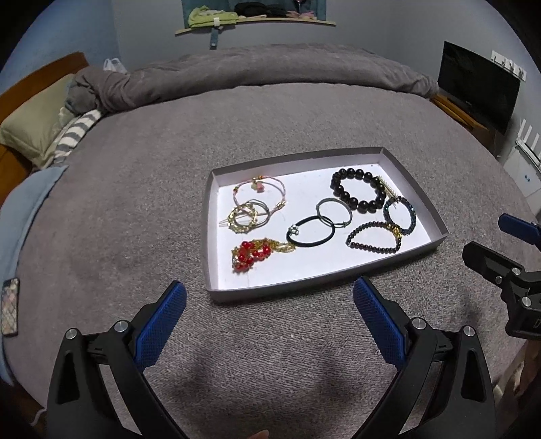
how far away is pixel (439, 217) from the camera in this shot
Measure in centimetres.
About 20.8 cm

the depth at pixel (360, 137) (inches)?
About 15.3 in

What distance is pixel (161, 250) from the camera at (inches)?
About 9.7 in

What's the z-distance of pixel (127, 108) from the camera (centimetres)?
About 63.5 cm

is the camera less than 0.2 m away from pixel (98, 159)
No

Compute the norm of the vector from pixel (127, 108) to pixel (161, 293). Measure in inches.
About 33.9 in

